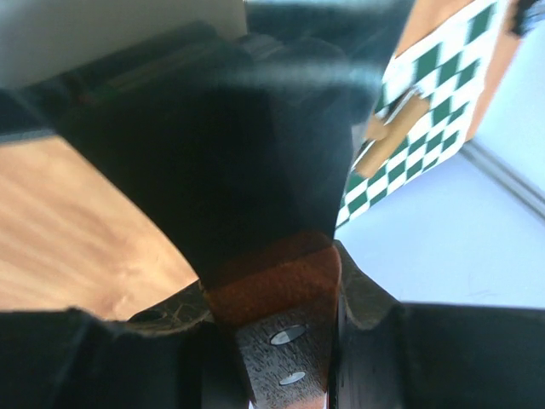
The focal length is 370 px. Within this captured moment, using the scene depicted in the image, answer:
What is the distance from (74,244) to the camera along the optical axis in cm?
27.8

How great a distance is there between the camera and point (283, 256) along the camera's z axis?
3.01 inches

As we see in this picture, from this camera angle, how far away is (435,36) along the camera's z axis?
0.338 m

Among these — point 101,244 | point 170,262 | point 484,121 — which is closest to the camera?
point 101,244

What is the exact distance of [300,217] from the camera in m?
0.073

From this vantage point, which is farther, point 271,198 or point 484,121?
point 484,121

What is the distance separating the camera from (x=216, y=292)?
0.252 ft

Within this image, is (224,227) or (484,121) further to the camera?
(484,121)

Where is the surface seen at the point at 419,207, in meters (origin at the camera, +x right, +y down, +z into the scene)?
(0.254, 0.005, 0.611)

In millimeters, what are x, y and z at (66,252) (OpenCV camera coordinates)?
(-150, 35, 280)

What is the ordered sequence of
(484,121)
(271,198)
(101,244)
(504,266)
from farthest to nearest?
(484,121), (504,266), (101,244), (271,198)

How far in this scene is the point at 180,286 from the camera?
409 millimetres

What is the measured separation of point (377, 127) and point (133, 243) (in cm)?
24.7

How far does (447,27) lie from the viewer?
338 mm

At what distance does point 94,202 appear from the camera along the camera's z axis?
261mm

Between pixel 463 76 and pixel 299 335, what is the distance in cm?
45.4

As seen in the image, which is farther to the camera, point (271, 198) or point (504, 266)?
point (504, 266)

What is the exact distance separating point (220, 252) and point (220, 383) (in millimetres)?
24

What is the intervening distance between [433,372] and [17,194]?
0.839 feet

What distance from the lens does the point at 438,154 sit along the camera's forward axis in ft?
1.874

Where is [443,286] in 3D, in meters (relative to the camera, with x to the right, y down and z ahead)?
(0.260, 0.125, 0.535)

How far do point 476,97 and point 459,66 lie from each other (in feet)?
0.374
